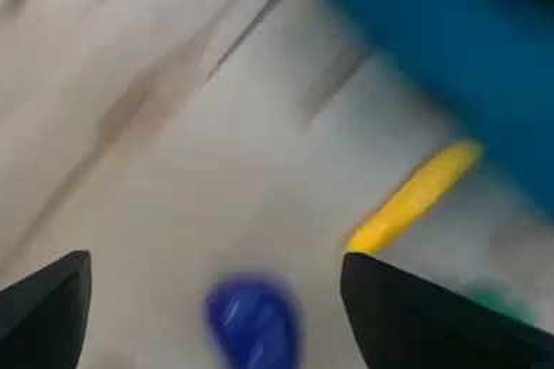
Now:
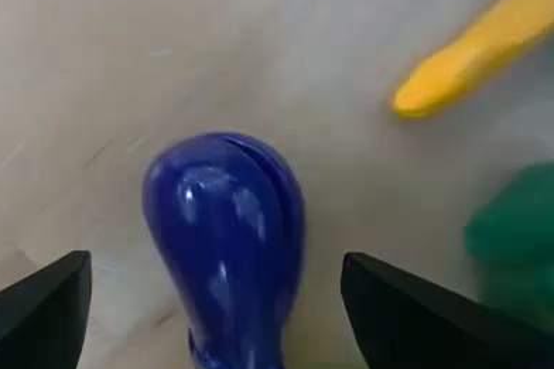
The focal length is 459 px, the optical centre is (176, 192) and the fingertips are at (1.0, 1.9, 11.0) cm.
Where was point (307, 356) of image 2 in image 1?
out of view
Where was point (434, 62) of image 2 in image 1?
[364, 230]
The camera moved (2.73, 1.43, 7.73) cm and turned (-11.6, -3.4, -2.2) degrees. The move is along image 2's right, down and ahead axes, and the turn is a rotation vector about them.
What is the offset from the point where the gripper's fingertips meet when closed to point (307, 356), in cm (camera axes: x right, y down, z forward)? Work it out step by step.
In image 1: out of view, so can't triangulate
Estimated depth ≈ 14.8 cm
Right of the camera = (x − centre x) × depth ÷ focal length = (307 − 176) × 14.8 ÷ 459 = 4.2 cm
Down from the camera = (y − centre y) × depth ÷ focal length = (356 − 192) × 14.8 ÷ 459 = 5.3 cm
From the fingertips = (right, down, depth) − fingertips = (4.2, 5.3, 14.8) − (1.0, 1.9, 11.0) = (3.2, 3.4, 3.8) cm
Between the fingers? no
